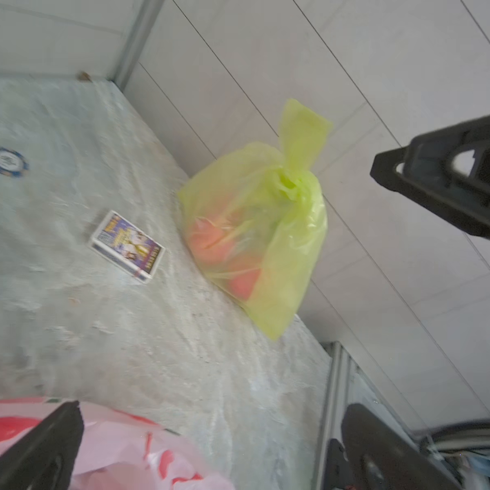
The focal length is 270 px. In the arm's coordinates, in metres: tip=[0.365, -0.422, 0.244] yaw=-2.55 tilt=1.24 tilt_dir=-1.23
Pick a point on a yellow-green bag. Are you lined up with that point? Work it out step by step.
Yellow-green bag: pixel (257, 237)
Going straight down, the gripper lands at: (61, 461)
Gap right in the image ≈ 0.164 m
Gap up in the image ≈ 0.253 m
Image right, in the arm's axes = (cos(yaw), sin(yaw)) = (cos(-2.55), sin(-2.55)) = (-0.830, -0.558)
Image up, in the arm's axes = (-sin(yaw), cos(yaw)) = (0.558, -0.830)
Move = gap right × image right + gap up × image up = 0.164 × (-0.830, -0.558) + 0.253 × (0.558, -0.830) = (0.005, -0.302) m
New position = tip + move = (0.365, -0.422) + (0.005, -0.302) = (0.370, -0.724) m
Length of the move = √(0.005² + (-0.302)²) = 0.302 m
Lined up (within 0.02 m)? 0.302 ≥ 0.02, so no
